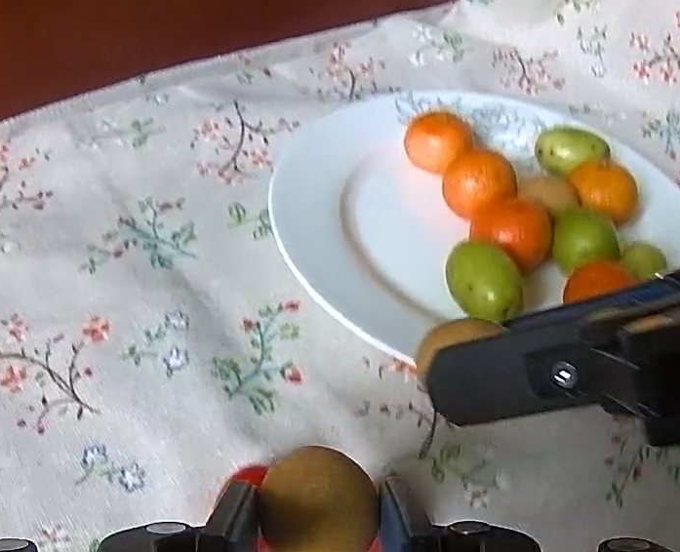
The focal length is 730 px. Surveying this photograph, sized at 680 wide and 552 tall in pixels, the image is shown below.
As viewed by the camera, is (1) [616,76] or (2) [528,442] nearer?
(2) [528,442]

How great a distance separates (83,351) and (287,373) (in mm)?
74

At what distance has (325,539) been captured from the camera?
13.8 cm

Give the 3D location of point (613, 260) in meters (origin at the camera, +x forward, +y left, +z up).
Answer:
(0.277, -0.109, 0.007)

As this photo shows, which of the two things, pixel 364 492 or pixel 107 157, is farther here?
pixel 107 157

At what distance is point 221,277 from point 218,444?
79 mm

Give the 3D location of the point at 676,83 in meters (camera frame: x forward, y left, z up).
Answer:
(0.392, -0.200, 0.117)

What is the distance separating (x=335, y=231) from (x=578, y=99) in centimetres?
21.1

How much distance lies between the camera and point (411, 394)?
0.247m

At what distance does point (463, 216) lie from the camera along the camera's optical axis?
0.304m

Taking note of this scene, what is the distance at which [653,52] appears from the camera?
1.295ft

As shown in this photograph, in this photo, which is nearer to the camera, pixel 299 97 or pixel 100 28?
pixel 100 28

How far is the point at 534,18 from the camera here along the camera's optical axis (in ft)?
1.463

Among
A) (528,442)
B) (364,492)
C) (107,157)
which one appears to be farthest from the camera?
(107,157)

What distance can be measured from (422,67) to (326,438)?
10.32 inches

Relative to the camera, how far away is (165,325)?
0.260m

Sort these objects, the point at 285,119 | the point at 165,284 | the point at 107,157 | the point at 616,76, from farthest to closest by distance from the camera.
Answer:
1. the point at 616,76
2. the point at 285,119
3. the point at 107,157
4. the point at 165,284

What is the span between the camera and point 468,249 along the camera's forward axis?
0.861ft

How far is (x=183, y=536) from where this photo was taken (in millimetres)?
105

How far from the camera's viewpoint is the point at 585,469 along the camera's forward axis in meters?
0.226

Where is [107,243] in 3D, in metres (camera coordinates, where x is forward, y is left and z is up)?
(0.291, 0.096, 0.014)

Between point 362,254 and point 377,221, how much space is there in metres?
0.023

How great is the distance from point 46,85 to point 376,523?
0.288 meters
